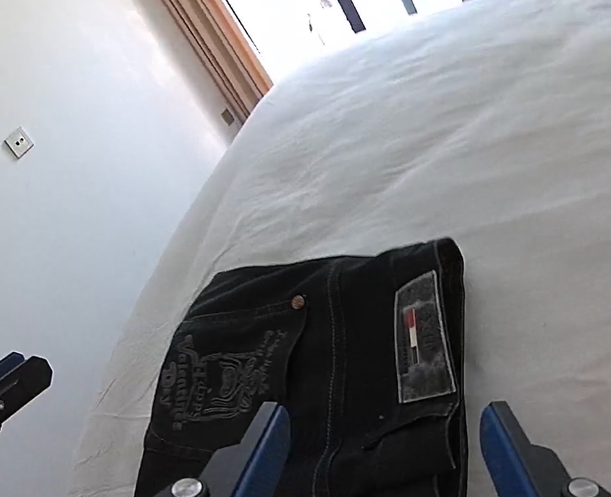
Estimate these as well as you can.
[request] Which lies at the greater depth: the surface at (517, 134) or the surface at (256, 214)? Tell me briefly.
[reply] Farther: the surface at (256, 214)
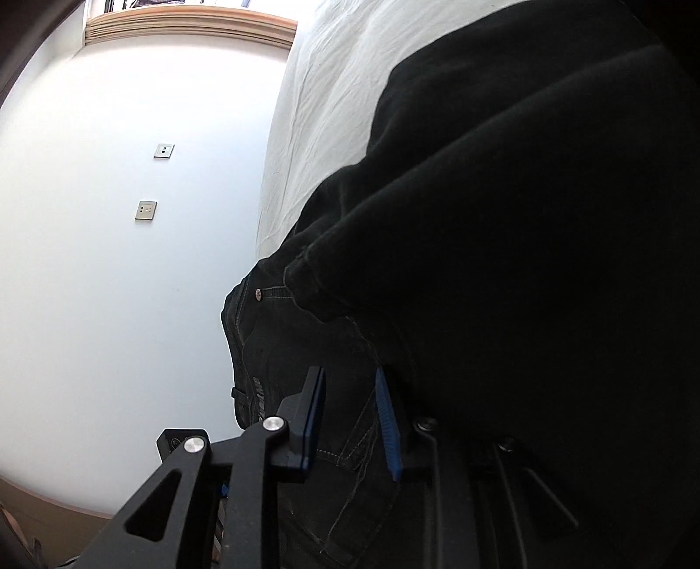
[request] Which lies at the greater depth: the surface at (502, 266) or the surface at (214, 404)? Tell me briefly.
[reply] Farther: the surface at (214, 404)
